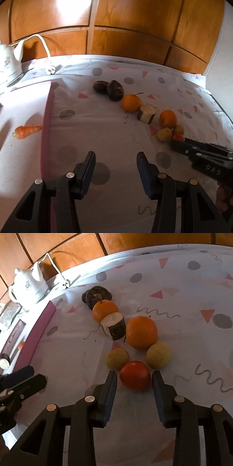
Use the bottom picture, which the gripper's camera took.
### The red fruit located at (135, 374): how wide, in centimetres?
2.9 centimetres.

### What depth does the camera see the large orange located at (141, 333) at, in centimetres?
13.6 centimetres.

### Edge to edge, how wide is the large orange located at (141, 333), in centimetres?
3.5 centimetres.

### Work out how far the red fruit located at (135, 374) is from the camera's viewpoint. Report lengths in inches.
4.4 inches.

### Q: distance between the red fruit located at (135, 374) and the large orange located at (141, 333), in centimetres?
4.6 centimetres.

